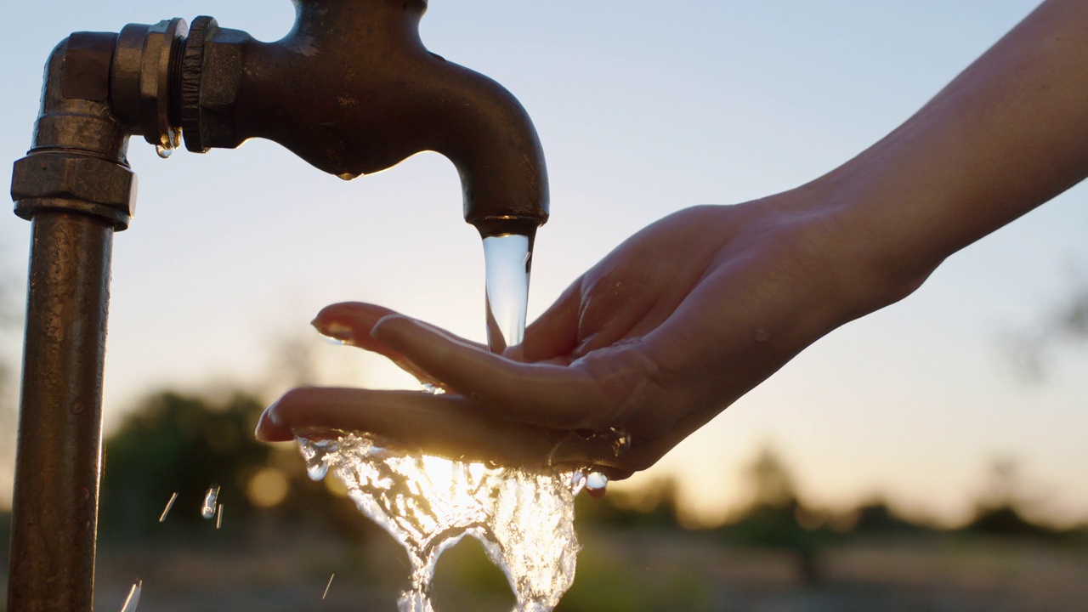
Tip to tip, the hexagonal pipe nut at (74, 180) measures about 1.5 in.
